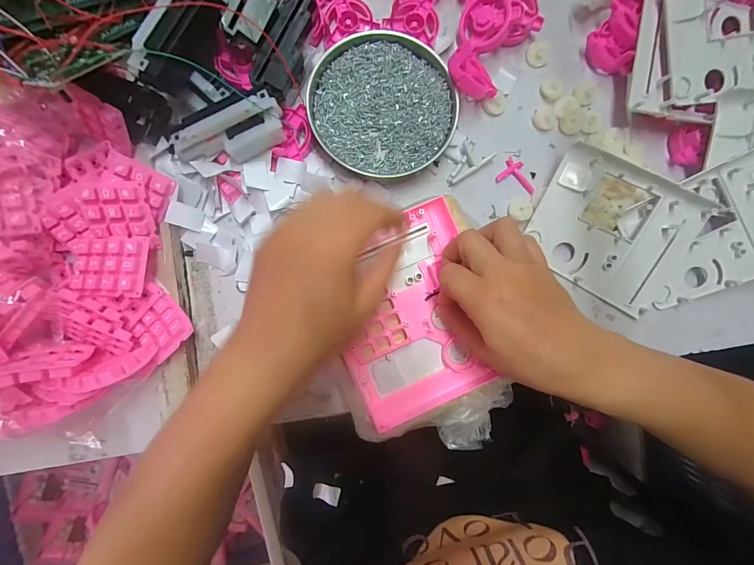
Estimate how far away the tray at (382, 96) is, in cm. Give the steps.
Opposite edges: (305, 106), (459, 106)
Real size: about 14.6 cm
Size in pixels = 459 - 305 = 154 px
Focal length: about 330 px
Depth = focal length * real size / size in pixels = 330 * 14.6 / 154 = 31.3 cm
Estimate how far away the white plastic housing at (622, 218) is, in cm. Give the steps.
Opposite edges: (547, 187), (682, 264)
Real size: about 15.2 cm
Size in pixels = sqrt((682 - 547)^2 + (264 - 187)^2) = 155 px
Depth = focal length * real size / size in pixels = 330 * 15.2 / 155 = 32.4 cm
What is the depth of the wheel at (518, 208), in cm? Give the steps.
Opposite edges: (507, 210), (533, 210)
Real size: about 2.6 cm
Size in pixels = 533 - 507 = 26 px
Depth = focal length * real size / size in pixels = 330 * 2.6 / 26 = 33.0 cm
